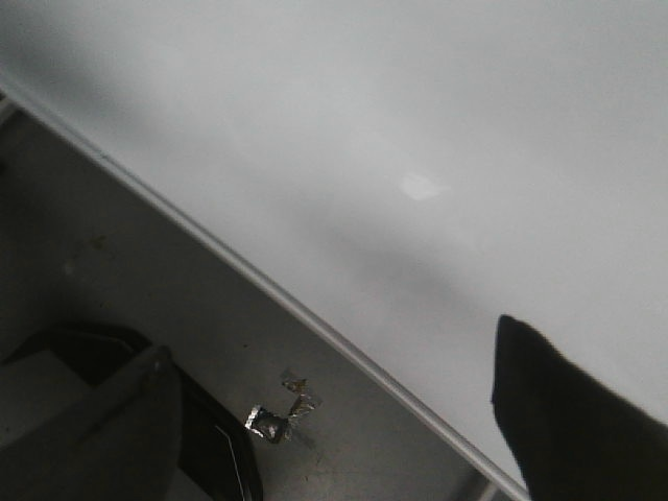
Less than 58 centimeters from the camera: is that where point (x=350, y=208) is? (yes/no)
Yes
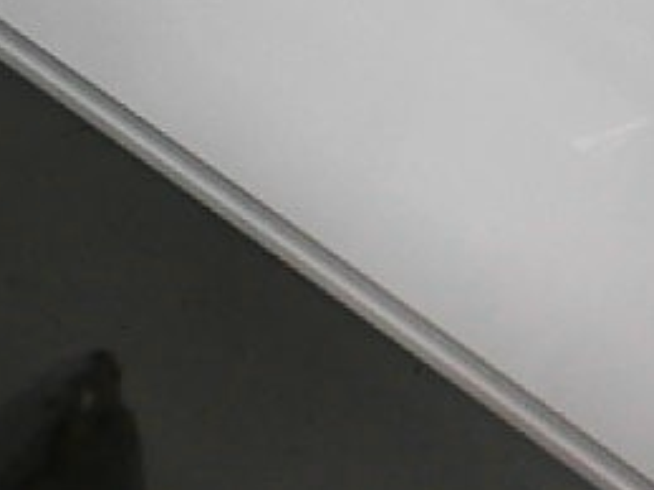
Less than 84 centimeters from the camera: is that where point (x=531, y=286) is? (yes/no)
Yes
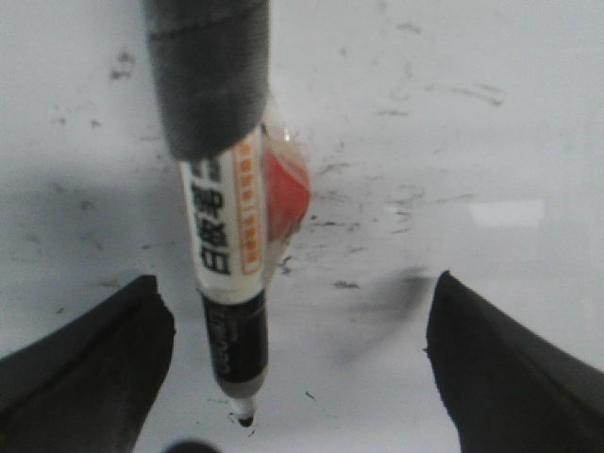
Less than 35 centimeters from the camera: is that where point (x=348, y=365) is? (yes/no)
Yes
